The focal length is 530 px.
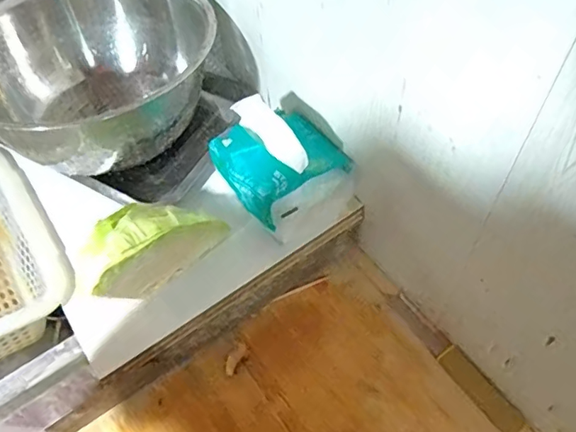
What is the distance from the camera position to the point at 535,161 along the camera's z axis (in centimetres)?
30.3

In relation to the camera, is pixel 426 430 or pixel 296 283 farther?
pixel 296 283

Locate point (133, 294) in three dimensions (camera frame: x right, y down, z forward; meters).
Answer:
(-0.143, 0.073, 0.487)

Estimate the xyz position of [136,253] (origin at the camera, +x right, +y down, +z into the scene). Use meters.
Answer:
(-0.126, 0.032, 0.438)

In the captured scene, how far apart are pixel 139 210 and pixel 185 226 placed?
46 mm

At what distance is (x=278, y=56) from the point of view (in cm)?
52.5

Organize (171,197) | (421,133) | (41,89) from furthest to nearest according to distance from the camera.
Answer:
1. (41,89)
2. (171,197)
3. (421,133)

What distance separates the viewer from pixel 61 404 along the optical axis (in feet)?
1.59

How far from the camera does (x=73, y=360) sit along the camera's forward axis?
514mm

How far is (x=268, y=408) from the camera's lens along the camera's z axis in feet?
1.70

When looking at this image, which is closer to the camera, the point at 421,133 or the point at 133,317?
the point at 421,133

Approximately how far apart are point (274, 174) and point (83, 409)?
286mm

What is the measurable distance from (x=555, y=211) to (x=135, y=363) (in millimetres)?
370

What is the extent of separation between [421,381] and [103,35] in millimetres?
549

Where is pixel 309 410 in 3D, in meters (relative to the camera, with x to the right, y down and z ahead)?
(0.021, 0.190, 0.514)

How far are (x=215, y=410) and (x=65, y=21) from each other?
1.522 ft

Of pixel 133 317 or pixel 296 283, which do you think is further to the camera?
pixel 296 283

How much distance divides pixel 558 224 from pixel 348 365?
28.7cm

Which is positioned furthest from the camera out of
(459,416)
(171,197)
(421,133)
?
(171,197)

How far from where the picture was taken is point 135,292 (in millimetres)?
486

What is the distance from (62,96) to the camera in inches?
25.63

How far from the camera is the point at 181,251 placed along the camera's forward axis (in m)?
0.48

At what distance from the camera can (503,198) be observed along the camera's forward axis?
1.121 ft
